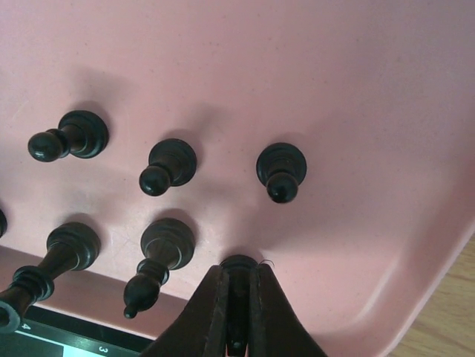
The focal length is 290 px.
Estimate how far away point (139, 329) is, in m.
0.111
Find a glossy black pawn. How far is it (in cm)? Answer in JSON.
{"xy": [82, 134], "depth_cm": 8.9}
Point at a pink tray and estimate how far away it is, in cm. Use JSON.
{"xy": [365, 83], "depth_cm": 8.4}
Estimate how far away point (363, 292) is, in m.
0.109
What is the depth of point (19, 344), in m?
0.118
